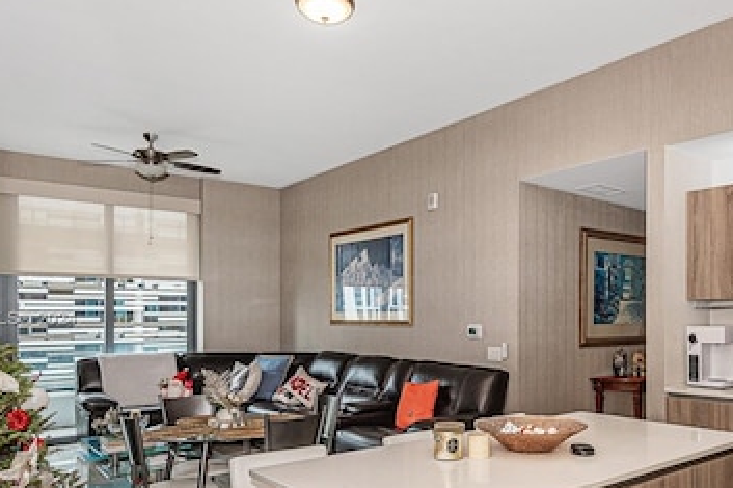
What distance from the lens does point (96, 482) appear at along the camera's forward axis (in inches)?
213

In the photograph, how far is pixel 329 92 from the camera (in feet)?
16.0

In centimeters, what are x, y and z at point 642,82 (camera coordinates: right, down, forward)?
(176, -103, 383)

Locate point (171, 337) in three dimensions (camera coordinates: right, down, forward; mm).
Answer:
(-2289, 1169, 7931)

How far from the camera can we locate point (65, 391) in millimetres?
7332

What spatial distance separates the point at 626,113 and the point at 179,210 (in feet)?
18.3

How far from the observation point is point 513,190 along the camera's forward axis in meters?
4.78

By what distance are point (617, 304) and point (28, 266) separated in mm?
5992

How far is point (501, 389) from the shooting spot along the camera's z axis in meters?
4.49

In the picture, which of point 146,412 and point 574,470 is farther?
point 146,412

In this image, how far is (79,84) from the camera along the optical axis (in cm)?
502

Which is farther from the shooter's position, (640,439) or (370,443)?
(370,443)

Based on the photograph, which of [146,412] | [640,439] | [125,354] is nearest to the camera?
[640,439]

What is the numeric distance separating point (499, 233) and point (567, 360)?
4.07ft

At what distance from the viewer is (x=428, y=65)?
4.27 meters

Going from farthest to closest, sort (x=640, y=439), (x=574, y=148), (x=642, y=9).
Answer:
(x=574, y=148), (x=642, y=9), (x=640, y=439)

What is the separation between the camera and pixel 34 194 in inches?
283

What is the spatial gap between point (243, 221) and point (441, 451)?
663 centimetres

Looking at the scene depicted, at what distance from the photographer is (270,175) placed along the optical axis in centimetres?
783

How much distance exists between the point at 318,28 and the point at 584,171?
2.01 m

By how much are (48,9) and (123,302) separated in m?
4.43

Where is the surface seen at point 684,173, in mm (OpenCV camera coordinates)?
(2007, -455, 3691)

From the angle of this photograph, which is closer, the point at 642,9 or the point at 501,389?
the point at 642,9
